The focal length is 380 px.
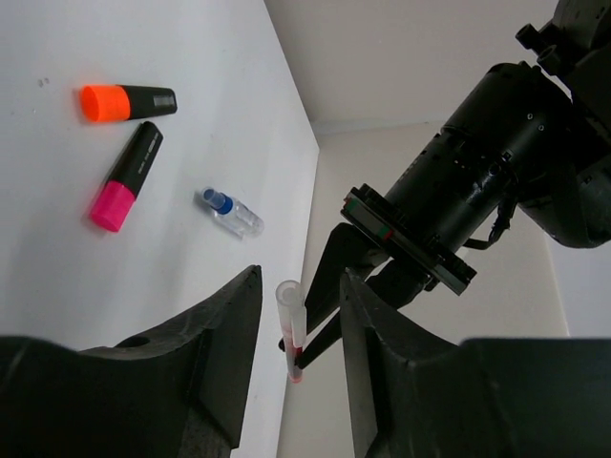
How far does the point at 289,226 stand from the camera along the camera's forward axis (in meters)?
0.725

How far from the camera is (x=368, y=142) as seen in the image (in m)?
0.915

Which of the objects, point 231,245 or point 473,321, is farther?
point 473,321

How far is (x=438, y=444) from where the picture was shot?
0.041 m

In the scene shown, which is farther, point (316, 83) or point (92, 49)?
point (316, 83)

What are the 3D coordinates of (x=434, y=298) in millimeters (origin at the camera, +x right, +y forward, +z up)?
(233, 720, -138)

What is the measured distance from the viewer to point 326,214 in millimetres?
863

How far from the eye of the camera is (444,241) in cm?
21.5

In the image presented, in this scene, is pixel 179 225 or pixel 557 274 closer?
pixel 179 225

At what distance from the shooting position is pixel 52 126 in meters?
0.251

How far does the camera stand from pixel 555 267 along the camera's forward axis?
688mm

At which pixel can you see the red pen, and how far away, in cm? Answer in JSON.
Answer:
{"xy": [291, 334], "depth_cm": 18.5}

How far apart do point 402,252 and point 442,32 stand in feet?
2.070

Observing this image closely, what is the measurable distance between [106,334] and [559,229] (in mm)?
336

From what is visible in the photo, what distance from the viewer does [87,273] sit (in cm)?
27.9

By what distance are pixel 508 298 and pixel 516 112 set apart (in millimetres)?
573

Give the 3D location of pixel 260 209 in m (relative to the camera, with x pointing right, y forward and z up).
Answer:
(-0.084, 0.588, 0.026)

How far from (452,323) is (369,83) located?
1.709ft
